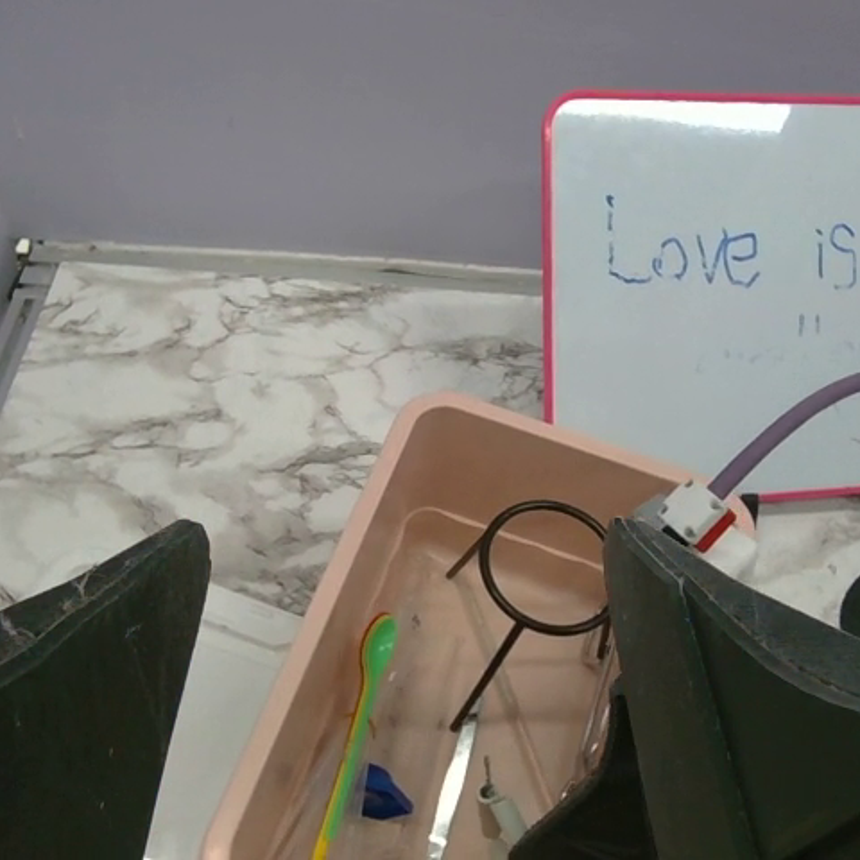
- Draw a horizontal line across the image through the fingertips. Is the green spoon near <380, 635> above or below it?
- below
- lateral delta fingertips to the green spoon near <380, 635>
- left by 3.0cm
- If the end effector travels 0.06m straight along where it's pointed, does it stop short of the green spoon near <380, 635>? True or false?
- true
